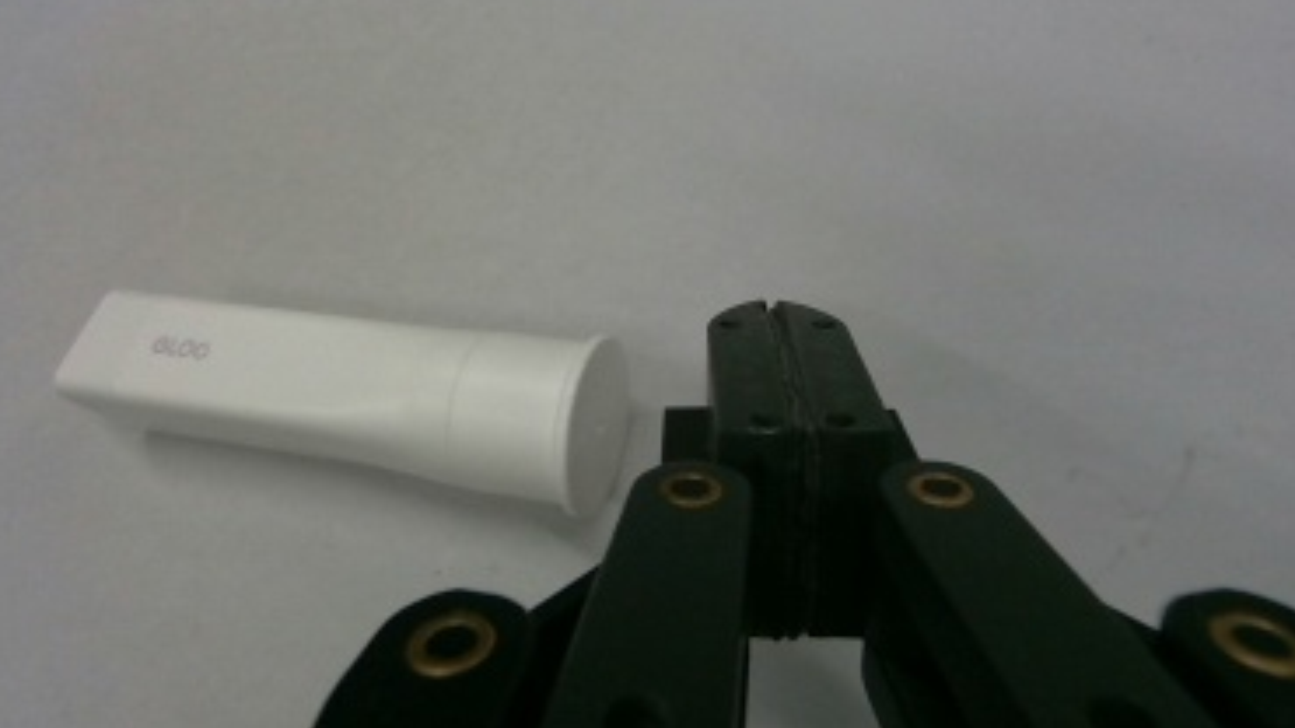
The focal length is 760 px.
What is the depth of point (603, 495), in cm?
11.8
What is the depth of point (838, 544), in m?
0.076
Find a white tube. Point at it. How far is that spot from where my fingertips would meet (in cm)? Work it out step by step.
Where the fingertips would meet: at (765, 358), depth ≈ 11.2 cm
White tube: at (358, 397), depth ≈ 11.1 cm
Ahead = object depth - fingertip depth = 11.1 - 11.2 = -0.1 cm
Right of the fingertips ≈ -6.0 cm
Down from the fingertips ≈ 0.6 cm
Total distance = √(ahead² + right² + down²) = √((-0.1)² + (-6.0)² + 0.6²) = 6.0 cm
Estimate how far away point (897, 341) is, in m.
0.127
